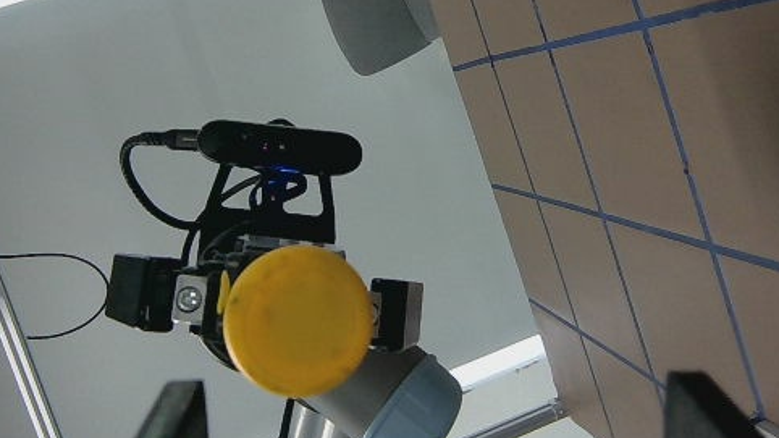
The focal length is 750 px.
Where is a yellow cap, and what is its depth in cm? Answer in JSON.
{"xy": [299, 312], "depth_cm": 19.8}
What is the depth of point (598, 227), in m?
1.034
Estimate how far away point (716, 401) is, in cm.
13.0
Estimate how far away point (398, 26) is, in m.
2.274
